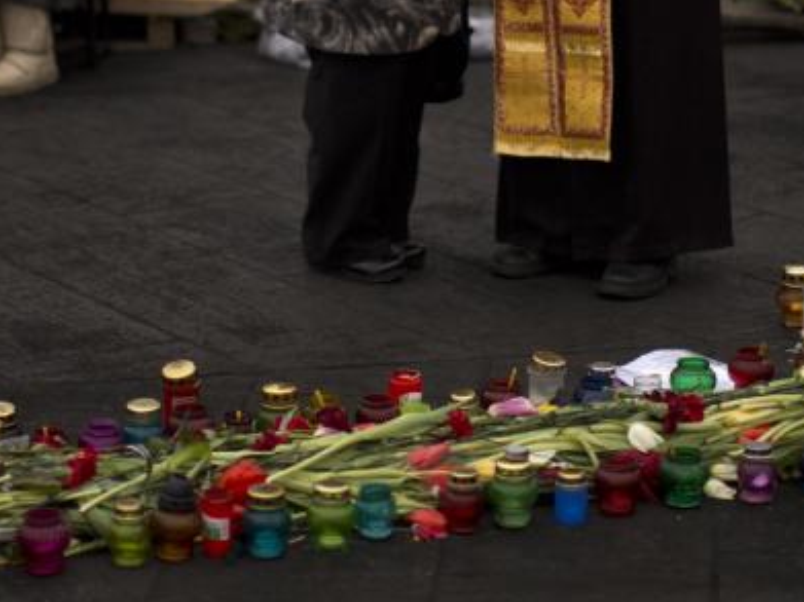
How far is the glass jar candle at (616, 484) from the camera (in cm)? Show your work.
Endpoints: (618, 452), (618, 517)
Real span ≈ 10.6 cm
Apparent span = 517 − 452 = 65 px
Focal length ≈ 2600 px
Distance = focal length × real span / apparent span = 2600 × 10.6 / 65 = 424.0 cm
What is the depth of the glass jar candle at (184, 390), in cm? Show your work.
Endpoints: (177, 359), (181, 428)
Real span ≈ 12.3 cm
Apparent span = √((181 − 177)² + (428 − 359)²) = 69 px
Distance = focal length × real span / apparent span = 2600 × 12.3 / 69 = 463.5 cm
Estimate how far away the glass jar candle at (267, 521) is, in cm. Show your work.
Endpoints: (267, 482), (267, 560)
Real span ≈ 12.1 cm
Apparent span = 560 − 482 = 78 px
Distance = focal length × real span / apparent span = 2600 × 12.1 / 78 = 403.3 cm
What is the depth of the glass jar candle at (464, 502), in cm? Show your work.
Endpoints: (461, 472), (461, 533)
Real span ≈ 9.8 cm
Apparent span = 533 − 472 = 61 px
Distance = focal length × real span / apparent span = 2600 × 9.8 / 61 = 417.7 cm
